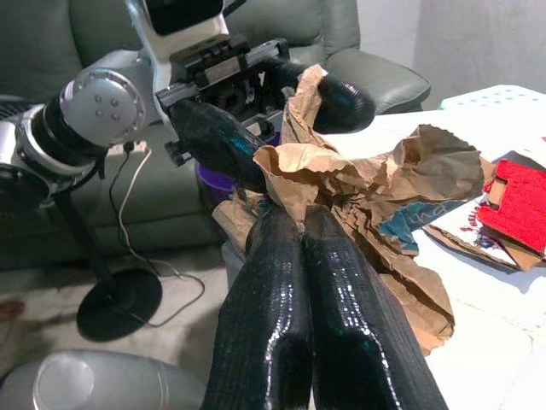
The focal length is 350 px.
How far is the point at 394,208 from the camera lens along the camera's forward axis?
112 mm

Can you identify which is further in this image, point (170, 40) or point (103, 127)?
point (103, 127)

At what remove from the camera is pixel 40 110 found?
0.276 m

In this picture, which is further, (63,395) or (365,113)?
(63,395)

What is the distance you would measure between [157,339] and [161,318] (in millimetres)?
75

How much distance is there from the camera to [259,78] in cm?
19.1

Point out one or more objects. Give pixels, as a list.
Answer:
- grey sofa (366,69)

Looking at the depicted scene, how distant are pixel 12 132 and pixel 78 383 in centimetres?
24.7

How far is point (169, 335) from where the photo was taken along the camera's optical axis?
3.527ft

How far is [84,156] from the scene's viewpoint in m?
0.288

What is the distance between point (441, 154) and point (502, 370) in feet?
0.694

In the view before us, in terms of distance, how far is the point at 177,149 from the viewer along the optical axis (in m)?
0.171

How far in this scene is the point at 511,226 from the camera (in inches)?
12.24

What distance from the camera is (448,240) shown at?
33.1 centimetres

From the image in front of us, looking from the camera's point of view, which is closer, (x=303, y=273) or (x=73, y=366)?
(x=303, y=273)

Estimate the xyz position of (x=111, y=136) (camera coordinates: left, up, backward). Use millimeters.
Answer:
(123, 50, -265)

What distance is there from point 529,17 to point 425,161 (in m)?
1.339

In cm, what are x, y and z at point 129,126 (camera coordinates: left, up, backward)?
(10.6, 5.6, -25.8)
